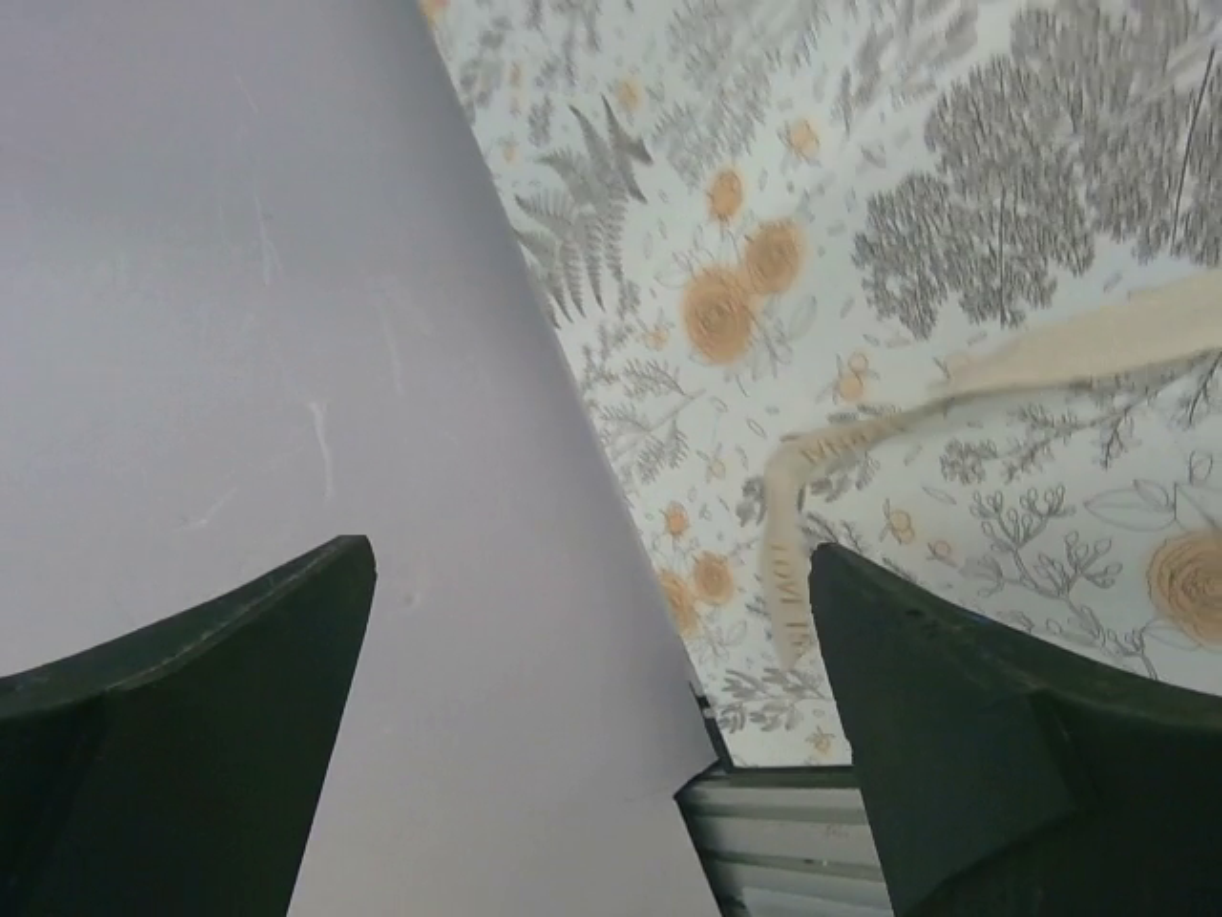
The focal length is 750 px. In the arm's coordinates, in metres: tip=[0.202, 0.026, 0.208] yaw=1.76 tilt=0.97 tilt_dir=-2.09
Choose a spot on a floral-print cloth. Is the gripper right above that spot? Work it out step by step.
Floral-print cloth: pixel (778, 205)
Going straight down, the gripper lands at: (989, 405)
Gap right in the picture ≈ -0.100 m
Gap up in the picture ≈ 0.071 m
Picture right, in the arm's axes = (cos(yaw), sin(yaw)) = (cos(1.76), sin(1.76)) = (-0.188, 0.982)
Picture up, in the arm's axes = (-sin(yaw), cos(yaw)) = (-0.982, -0.188)
Move = gap right · picture right + gap up · picture up = -0.100 · (-0.188, 0.982) + 0.071 · (-0.982, -0.188) = (-0.051, -0.112) m
New position = tip + move = (0.202, 0.026) + (-0.051, -0.112) = (0.151, -0.086) m
Length of the move = √((-0.051)² + (-0.112)²) = 0.123 m
Lined up (within 0.02 m)? 0.123 ≥ 0.02, so no
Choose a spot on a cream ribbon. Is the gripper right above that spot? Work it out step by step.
Cream ribbon: pixel (1159, 325)
Going straight down, the gripper lands at: (989, 405)
Gap right in the picture ≈ 0.046 m
Gap up in the picture ≈ 0.034 m
Picture right, in the arm's axes = (cos(yaw), sin(yaw)) = (cos(1.76), sin(1.76)) = (-0.188, 0.982)
Picture up, in the arm's axes = (-sin(yaw), cos(yaw)) = (-0.982, -0.188)
Move = gap right · picture right + gap up · picture up = 0.046 · (-0.188, 0.982) + 0.034 · (-0.982, -0.188) = (-0.042, 0.039) m
New position = tip + move = (0.202, 0.026) + (-0.042, 0.039) = (0.160, 0.065) m
Length of the move = √((-0.042)² + 0.039²) = 0.057 m
Lined up (within 0.02 m)? 0.057 ≥ 0.02, so no
